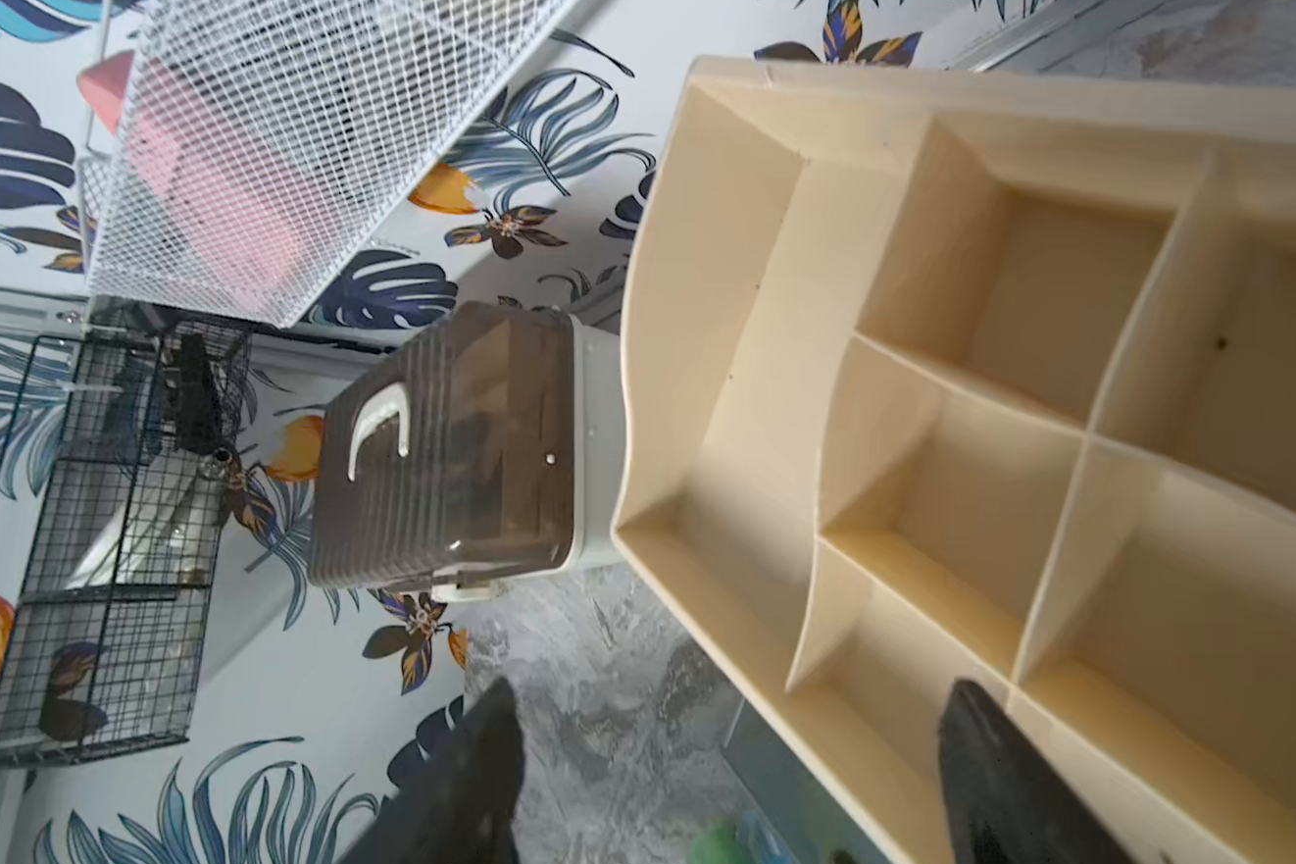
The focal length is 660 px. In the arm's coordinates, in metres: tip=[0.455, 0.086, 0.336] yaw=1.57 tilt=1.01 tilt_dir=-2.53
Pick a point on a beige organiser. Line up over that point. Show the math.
Beige organiser: pixel (1102, 439)
Where the gripper would land: (1002, 663)
Error right in the image ≈ 0.042 m
Error up in the image ≈ 0.040 m
Image right, in the arm's axes = (cos(yaw), sin(yaw)) = (cos(1.57), sin(1.57)) = (0.001, 1.000)
Image up, in the arm's axes = (-sin(yaw), cos(yaw)) = (-1.000, 0.001)
Move = error right × image right + error up × image up = 0.042 × (0.001, 1.000) + 0.040 × (-1.000, 0.001) = (-0.040, 0.042) m
Goal = tip + move = (0.455, 0.086) + (-0.040, 0.042) = (0.415, 0.128) m
Length of the move = √((-0.040)² + 0.042²) = 0.058 m
Lined up before the move (within 0.02 m)? 0.058 ≥ 0.02, so no
